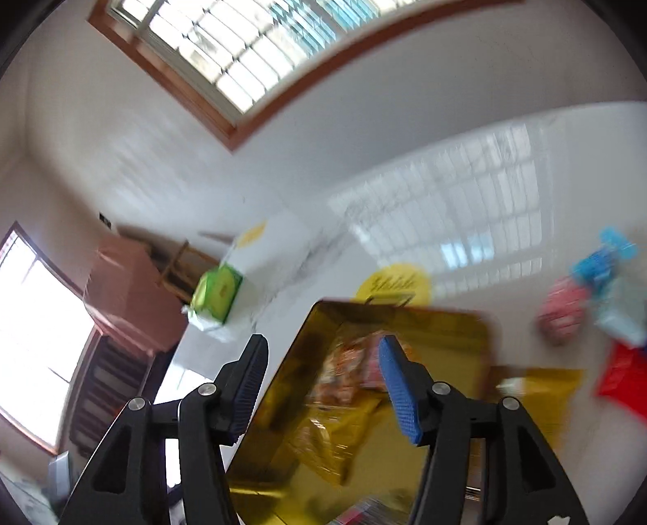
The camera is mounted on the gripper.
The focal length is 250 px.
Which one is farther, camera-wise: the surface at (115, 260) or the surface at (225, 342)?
the surface at (115, 260)

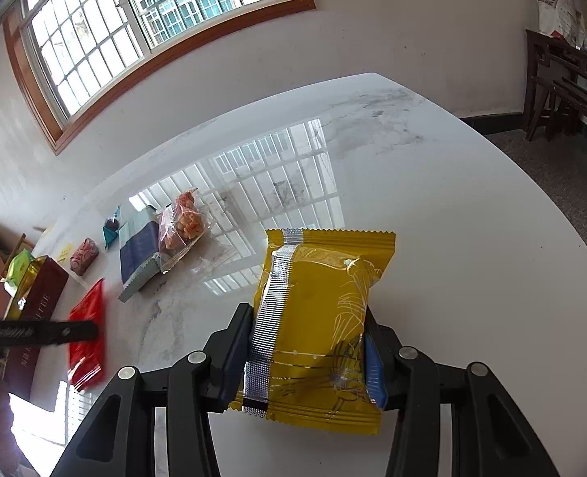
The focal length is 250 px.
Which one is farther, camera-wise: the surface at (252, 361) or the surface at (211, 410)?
the surface at (252, 361)

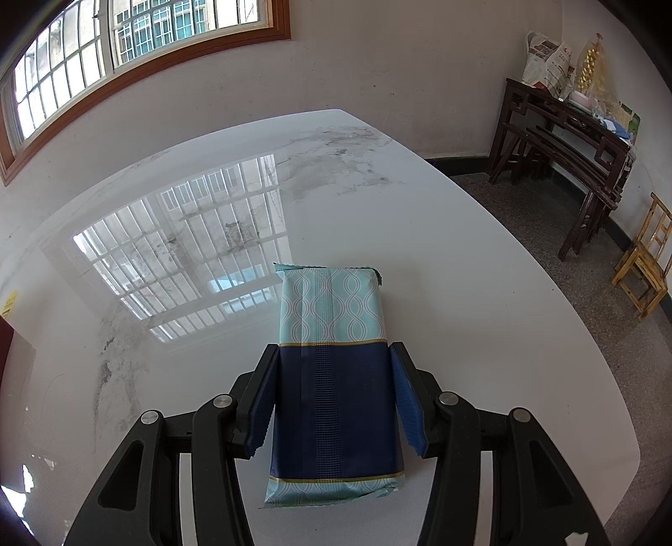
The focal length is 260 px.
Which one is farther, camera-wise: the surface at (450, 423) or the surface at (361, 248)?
the surface at (361, 248)

